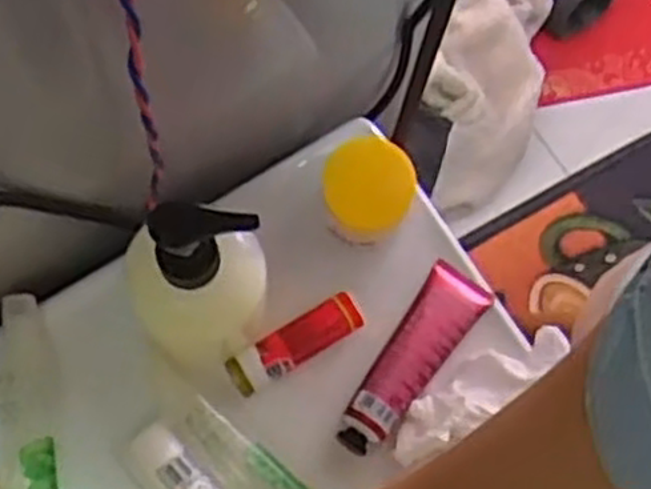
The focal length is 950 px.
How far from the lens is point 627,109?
157.5 cm

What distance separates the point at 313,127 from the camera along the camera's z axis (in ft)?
1.84

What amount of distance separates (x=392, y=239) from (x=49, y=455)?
20.6 centimetres

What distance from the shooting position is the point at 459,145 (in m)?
1.48

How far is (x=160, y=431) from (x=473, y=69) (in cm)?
112.8

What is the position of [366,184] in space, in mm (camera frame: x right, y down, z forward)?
(22, -31, 495)

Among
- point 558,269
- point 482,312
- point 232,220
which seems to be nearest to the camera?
point 232,220

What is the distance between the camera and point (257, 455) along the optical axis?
1.553 ft

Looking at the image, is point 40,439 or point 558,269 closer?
point 40,439

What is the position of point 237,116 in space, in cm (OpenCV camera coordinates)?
(-5.0, -7.3, 54.2)

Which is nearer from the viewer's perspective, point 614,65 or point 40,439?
point 40,439

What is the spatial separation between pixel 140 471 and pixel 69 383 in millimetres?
57

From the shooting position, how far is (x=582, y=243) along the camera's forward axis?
1490 mm

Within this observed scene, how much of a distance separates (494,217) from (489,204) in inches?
0.89

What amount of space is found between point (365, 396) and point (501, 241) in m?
1.04

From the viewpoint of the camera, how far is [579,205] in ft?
4.96

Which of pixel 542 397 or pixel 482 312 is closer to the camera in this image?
pixel 542 397

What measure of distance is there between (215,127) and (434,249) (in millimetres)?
143

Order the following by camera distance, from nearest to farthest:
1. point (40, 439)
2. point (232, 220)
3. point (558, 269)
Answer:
point (232, 220) < point (40, 439) < point (558, 269)

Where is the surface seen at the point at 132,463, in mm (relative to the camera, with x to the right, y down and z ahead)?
(-94, 106, 459)

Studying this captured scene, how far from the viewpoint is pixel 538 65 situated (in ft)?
5.08

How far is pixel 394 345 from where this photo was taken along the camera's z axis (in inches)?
19.42

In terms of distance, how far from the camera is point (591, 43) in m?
1.60
